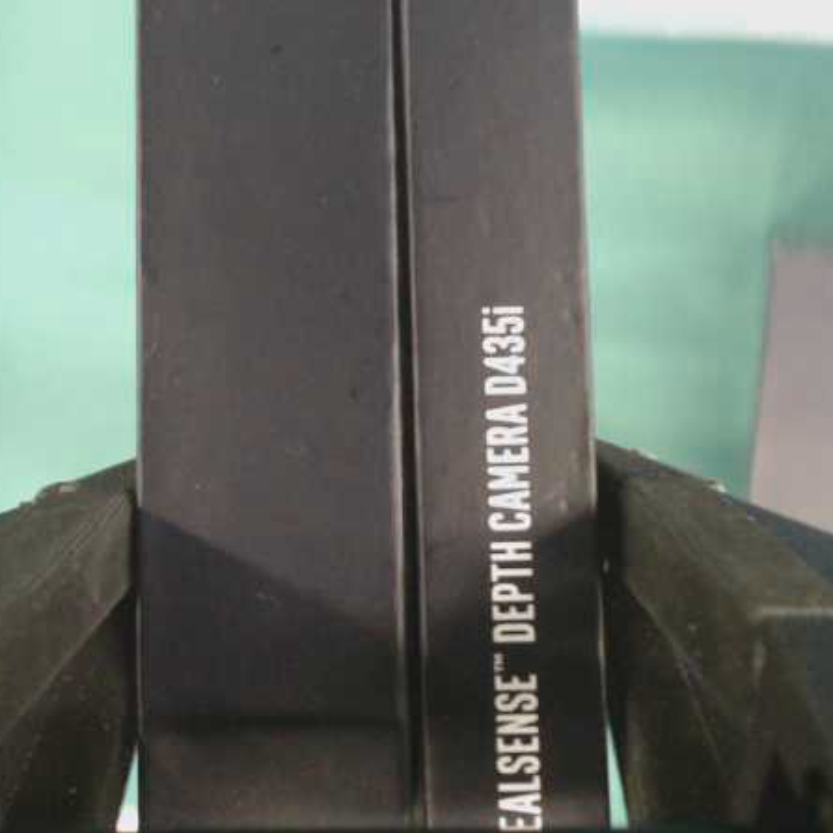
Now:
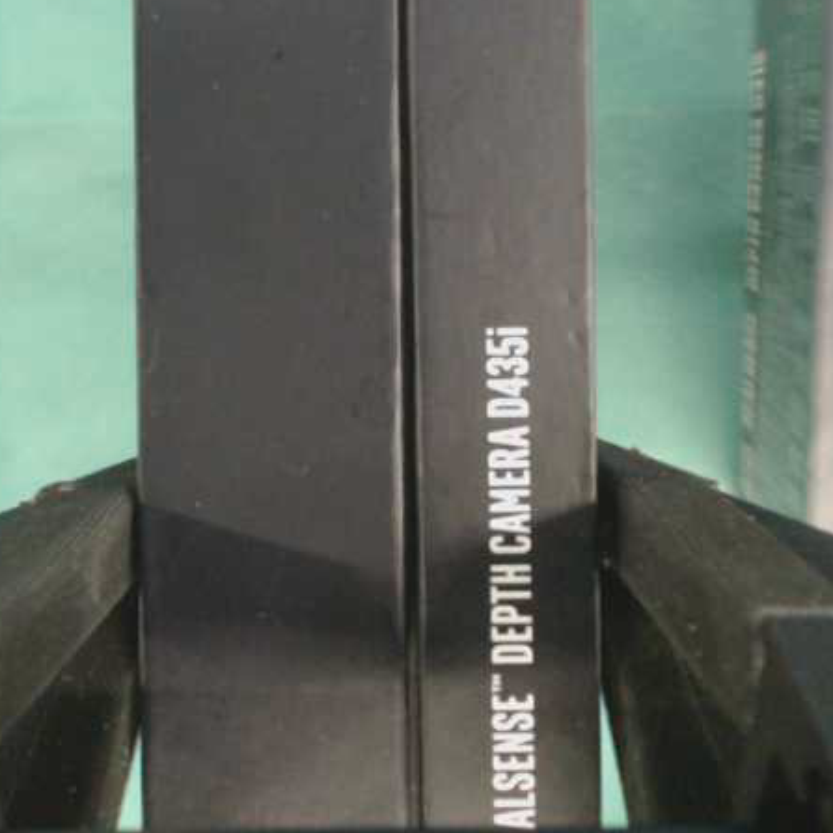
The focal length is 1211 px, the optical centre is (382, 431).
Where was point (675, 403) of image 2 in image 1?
hidden
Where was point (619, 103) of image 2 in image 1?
[664, 338]
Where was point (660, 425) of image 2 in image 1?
hidden
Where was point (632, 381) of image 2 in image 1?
hidden
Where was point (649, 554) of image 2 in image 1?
on the gripper
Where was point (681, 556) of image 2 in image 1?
on the gripper
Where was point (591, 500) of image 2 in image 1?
moved
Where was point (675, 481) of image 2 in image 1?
on the gripper
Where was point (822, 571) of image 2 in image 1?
on the gripper
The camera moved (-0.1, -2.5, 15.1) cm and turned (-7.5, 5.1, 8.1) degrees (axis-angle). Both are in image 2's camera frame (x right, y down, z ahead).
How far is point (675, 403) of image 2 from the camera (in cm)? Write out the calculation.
Match in image 1: hidden, so can't triangulate
Depth ≈ 28.7 cm
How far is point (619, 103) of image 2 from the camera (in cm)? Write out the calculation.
Match in image 1: (664, 338)
Lens distortion: small
With the camera's turn undone = (664, 338) rotated by (7.5, -5.1, -8.1) degrees = (530, 147)
Parallax in x = 530 − 619 = -89 px
Pixels from centre = 530 − 382 = 148 px
Depth = (focal length × move right − pixels from centre × move ahead) / parallax = (1211 × (-0.1) − 148 × 15.1) / (-89) = (-121.1 − 2234.8) / (-89) = -2355.9 / (-89) = 26.5 cm
